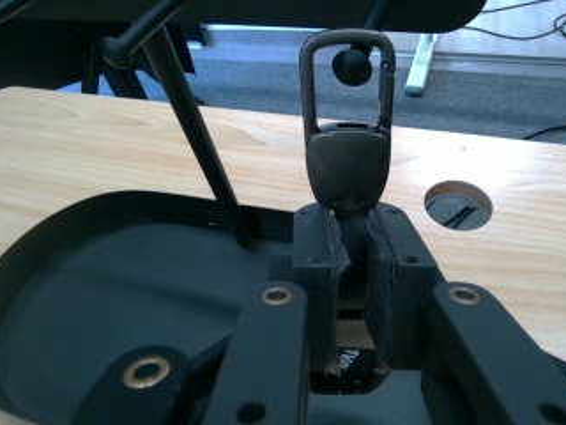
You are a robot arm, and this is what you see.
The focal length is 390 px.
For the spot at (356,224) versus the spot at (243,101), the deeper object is the spot at (243,101).
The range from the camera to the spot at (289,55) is 179 cm.
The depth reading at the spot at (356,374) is 9 cm.
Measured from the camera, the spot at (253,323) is 6 cm away.
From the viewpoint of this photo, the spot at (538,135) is 118 cm away.
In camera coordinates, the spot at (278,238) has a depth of 28 cm.
